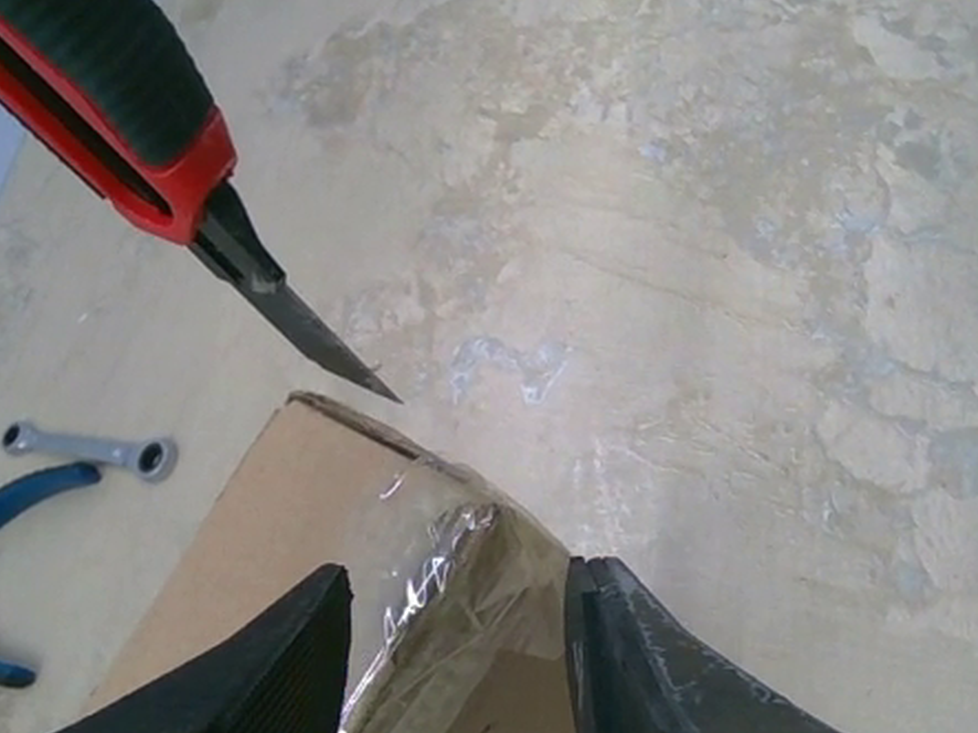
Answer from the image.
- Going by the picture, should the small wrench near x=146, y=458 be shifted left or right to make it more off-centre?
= left
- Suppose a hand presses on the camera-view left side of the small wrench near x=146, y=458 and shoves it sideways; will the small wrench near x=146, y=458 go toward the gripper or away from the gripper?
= toward the gripper
